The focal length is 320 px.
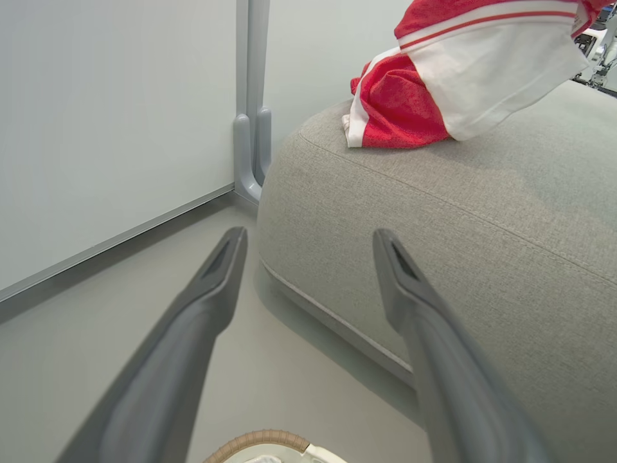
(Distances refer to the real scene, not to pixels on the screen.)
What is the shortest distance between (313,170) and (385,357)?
272 mm

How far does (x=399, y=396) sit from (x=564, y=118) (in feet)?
1.688

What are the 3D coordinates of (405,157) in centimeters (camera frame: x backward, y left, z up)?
(-35.4, -11.1, 8.5)

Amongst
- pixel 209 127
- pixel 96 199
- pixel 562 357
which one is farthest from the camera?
pixel 209 127

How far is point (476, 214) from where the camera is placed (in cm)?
31.1

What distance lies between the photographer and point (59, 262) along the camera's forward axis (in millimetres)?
493

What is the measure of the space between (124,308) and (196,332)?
55.7 centimetres

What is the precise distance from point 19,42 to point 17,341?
428 mm

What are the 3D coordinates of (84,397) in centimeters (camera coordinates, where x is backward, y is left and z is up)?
(-42.0, 31.1, -23.2)

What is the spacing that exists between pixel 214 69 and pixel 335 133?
0.311 meters

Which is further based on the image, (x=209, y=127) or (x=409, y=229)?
(x=209, y=127)

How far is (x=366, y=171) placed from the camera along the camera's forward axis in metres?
0.357

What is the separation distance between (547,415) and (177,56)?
2.218 feet

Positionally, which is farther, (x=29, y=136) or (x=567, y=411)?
(x=29, y=136)

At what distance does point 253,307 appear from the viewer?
57.9 cm

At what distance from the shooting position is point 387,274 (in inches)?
3.69

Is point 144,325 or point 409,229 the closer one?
point 409,229

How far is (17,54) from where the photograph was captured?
0.327 meters

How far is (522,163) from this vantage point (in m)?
0.350

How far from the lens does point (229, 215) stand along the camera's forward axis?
2.521ft

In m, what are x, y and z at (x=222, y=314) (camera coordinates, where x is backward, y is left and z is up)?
(-0.083, 0.023, -0.022)

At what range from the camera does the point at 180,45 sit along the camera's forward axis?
0.478 metres

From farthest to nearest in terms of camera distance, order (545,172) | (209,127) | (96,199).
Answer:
(209,127) → (96,199) → (545,172)
